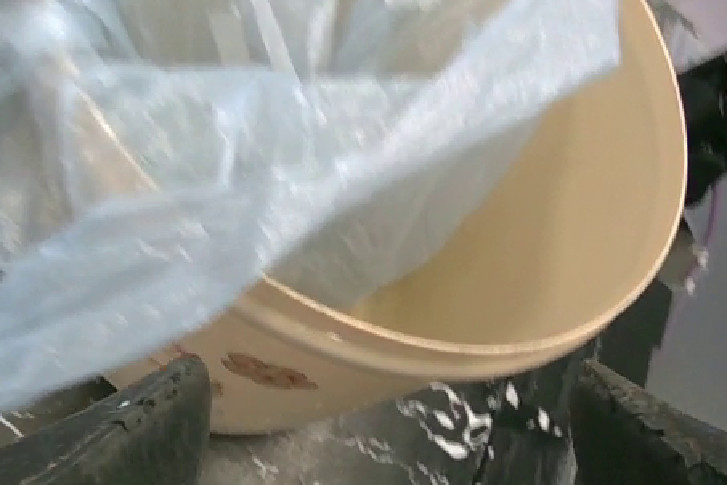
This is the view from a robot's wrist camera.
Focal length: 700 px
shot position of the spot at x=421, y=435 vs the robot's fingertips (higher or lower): lower
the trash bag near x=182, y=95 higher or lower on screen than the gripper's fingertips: higher
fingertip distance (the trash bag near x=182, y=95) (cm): 8
